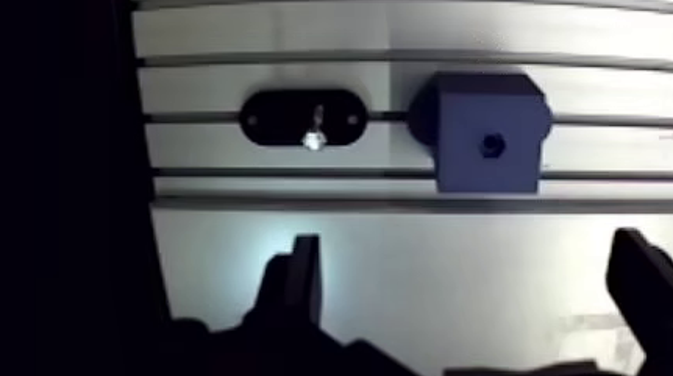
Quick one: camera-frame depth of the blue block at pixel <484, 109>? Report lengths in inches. around 15.8 in
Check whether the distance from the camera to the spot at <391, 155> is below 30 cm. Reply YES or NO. NO
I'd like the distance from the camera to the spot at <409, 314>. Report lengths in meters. around 0.545 m
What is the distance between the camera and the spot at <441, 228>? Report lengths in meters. around 0.507 m
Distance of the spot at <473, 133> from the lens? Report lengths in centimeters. around 41.0 cm
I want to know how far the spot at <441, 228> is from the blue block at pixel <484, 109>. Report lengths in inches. around 5.4 in
